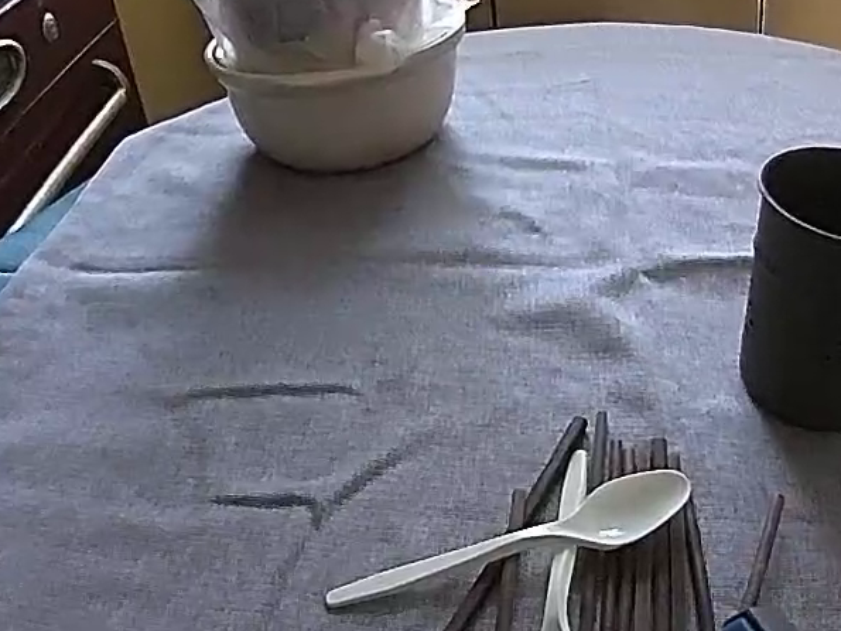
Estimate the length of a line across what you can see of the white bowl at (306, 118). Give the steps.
Real size ≈ 14.8 cm
Edges: (233, 110), (451, 94)
Apparent size = √((451 − 233)² + (110 − 94)²) = 219 px
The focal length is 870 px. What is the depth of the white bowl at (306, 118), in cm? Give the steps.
Depth = focal length × real size ÷ apparent size = 870 × 14.8 ÷ 219 = 58.8 cm
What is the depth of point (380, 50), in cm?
50.6
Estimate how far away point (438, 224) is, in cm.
51.6
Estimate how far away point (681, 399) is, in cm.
37.3
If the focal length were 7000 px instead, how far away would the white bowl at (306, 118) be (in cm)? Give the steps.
Depth = focal length × real size ÷ apparent size = 7000 × 14.8 ÷ 219 = 473.1 cm
